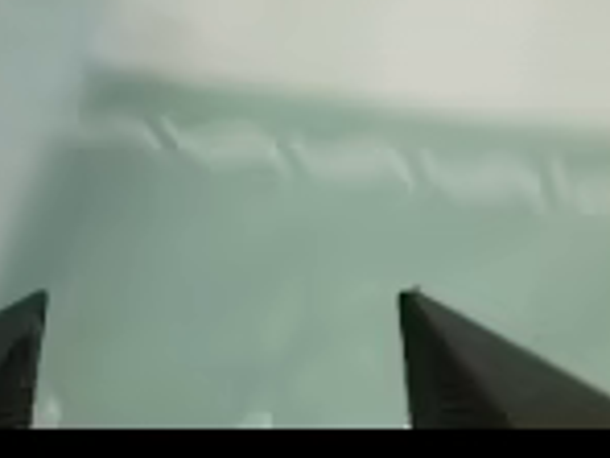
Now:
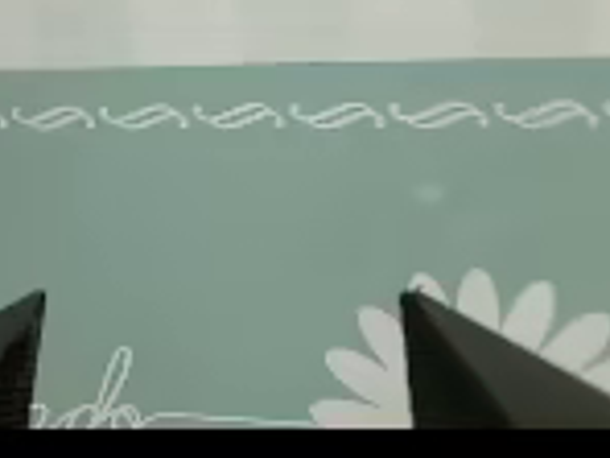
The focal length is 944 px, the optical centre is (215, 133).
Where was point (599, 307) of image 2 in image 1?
out of view
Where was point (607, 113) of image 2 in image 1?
out of view
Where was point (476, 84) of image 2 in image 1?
out of view
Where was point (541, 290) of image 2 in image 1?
out of view
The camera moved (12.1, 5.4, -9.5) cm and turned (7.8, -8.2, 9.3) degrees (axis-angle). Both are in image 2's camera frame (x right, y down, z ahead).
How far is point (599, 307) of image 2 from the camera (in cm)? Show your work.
In image 1: out of view, so can't triangulate
Depth ≈ 32.6 cm
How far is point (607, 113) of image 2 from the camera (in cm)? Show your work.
In image 1: out of view, so can't triangulate
Depth ≈ 31.9 cm
